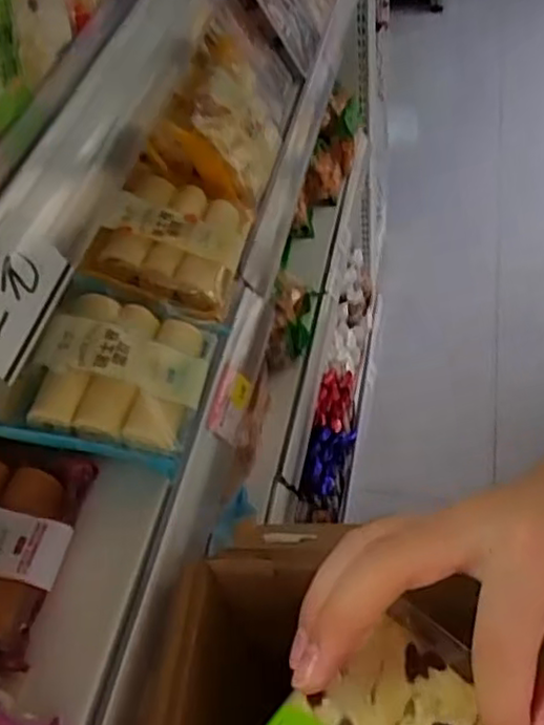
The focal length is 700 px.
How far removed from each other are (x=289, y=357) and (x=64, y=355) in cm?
54.3

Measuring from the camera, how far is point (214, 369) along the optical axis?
23.52 inches

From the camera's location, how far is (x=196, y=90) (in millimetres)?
669

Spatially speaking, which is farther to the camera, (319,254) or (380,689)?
(319,254)

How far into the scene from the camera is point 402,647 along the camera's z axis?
0.888ft

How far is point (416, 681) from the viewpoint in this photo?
0.263 m

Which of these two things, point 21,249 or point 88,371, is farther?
point 88,371

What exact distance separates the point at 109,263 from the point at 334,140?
2.536 feet

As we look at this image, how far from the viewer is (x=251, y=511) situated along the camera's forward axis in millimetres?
858

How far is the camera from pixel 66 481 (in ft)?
1.763

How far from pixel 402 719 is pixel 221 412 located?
376 mm

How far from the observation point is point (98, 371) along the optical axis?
546 millimetres

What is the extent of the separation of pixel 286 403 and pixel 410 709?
2.607 ft

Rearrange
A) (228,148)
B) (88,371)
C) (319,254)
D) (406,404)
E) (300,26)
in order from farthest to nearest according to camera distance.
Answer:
(406,404) > (319,254) > (300,26) > (228,148) > (88,371)

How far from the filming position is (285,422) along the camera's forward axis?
1.028 m

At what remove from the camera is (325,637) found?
23.7 centimetres

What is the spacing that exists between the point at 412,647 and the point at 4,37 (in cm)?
29.6

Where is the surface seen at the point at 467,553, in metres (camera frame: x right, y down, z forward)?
(0.073, 0.071, 0.252)

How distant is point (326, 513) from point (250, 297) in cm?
77.5

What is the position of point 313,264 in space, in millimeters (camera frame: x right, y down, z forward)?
(79, -177, 1263)

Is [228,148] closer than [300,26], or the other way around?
[228,148]

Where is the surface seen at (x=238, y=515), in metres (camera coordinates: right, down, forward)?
(-0.038, 0.189, 0.857)

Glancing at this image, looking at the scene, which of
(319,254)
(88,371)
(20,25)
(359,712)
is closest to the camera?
(359,712)
